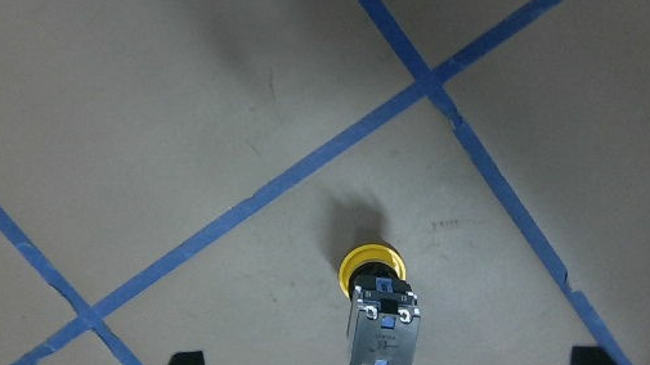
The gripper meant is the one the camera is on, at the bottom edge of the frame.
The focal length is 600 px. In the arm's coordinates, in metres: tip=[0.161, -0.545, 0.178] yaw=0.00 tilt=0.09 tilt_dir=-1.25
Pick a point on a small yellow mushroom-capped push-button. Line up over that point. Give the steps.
Small yellow mushroom-capped push-button: pixel (377, 319)
Where the gripper would land: (352, 184)
Error right in the picture ≈ 0.008 m
Error up in the picture ≈ -0.046 m
Picture right, in the arm's axes = (cos(yaw), sin(yaw)) = (cos(0.00), sin(0.00)) = (1.000, 0.000)
Picture up, in the arm's axes = (-sin(yaw), cos(yaw)) = (0.000, 1.000)
Move = error right × picture right + error up × picture up = 0.008 × (1.000, 0.000) + (-0.046) × (0.000, 1.000) = (0.008, -0.046) m
Target = tip + move = (0.161, -0.545) + (0.008, -0.046) = (0.169, -0.591) m
Distance to move = √(0.008² + (-0.046)²) = 0.047 m
Already lined up (within 0.02 m)? 0.047 ≥ 0.02, so no
